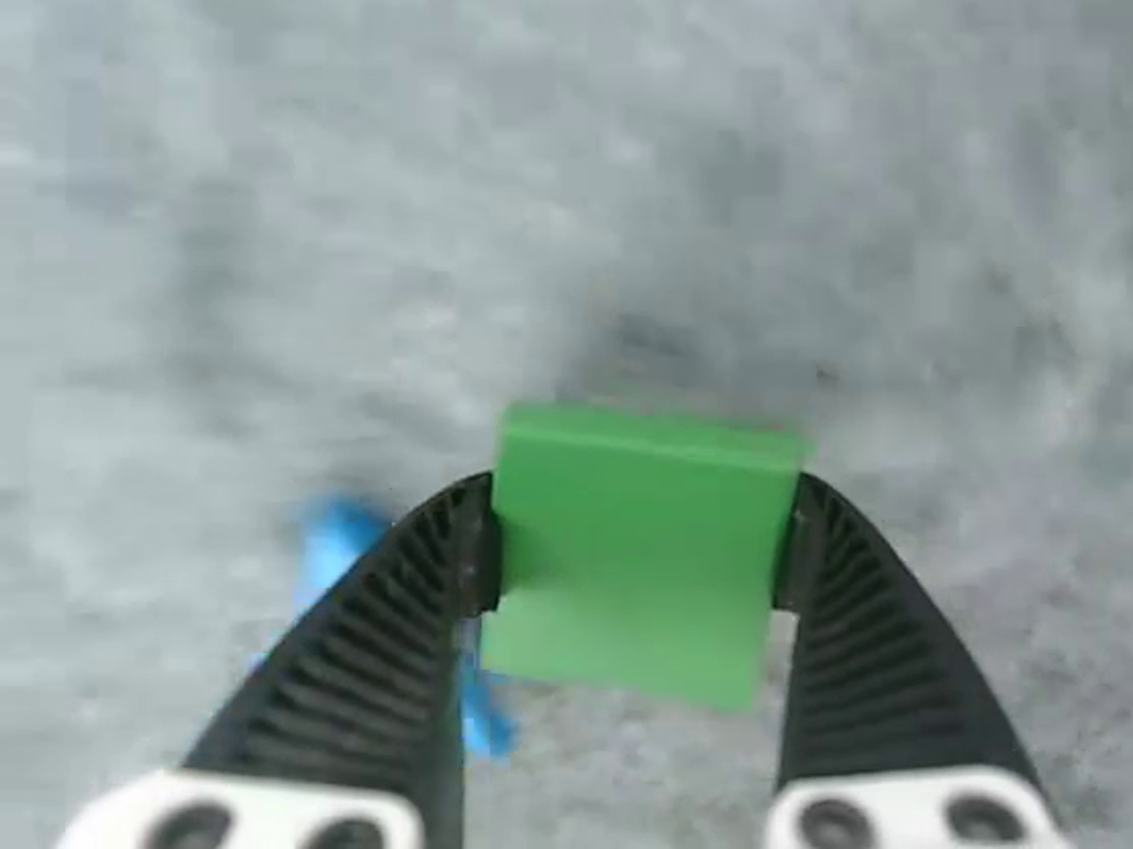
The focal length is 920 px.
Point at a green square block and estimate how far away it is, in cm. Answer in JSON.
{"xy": [642, 521], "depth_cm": 11.8}
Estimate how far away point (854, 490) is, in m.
0.14
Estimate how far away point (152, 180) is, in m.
0.12
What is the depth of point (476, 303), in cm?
12.9
